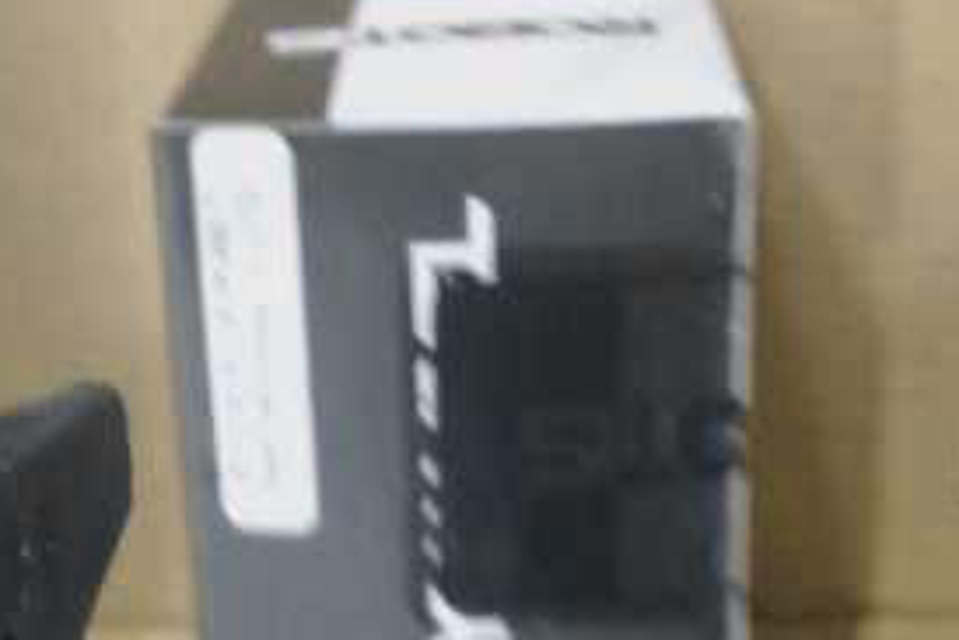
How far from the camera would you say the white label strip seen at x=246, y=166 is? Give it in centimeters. approximately 17.9 centimetres
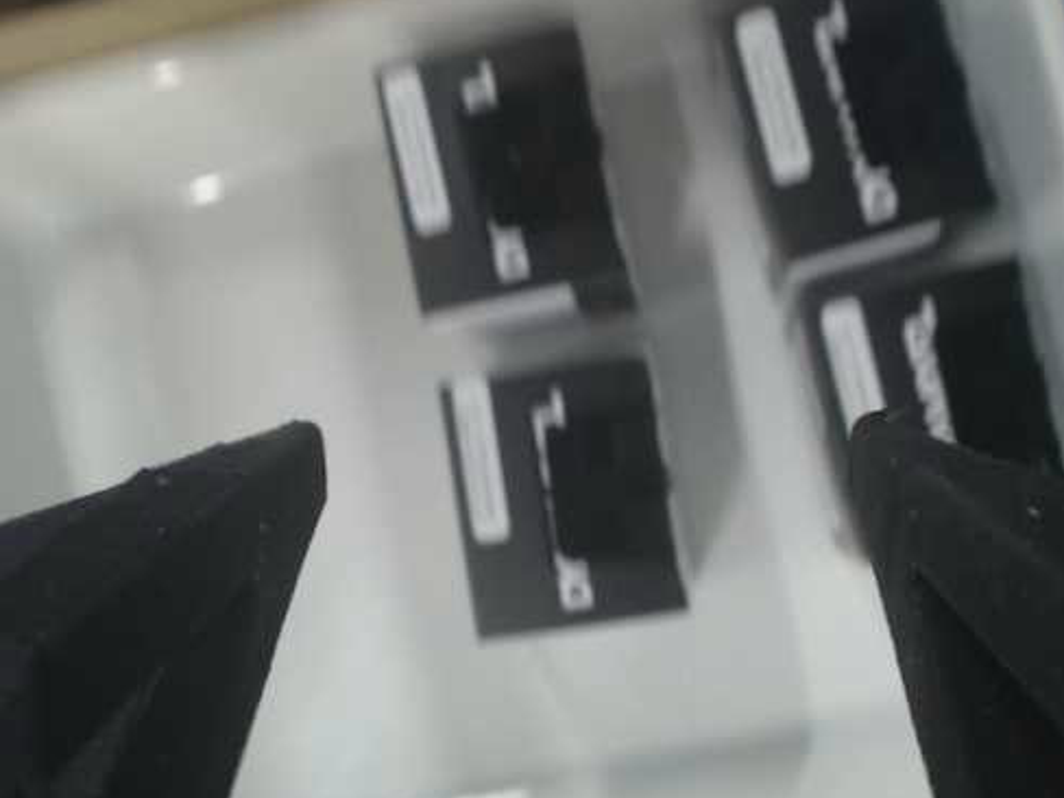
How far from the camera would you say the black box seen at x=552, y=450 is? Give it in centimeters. approximately 30.8 centimetres
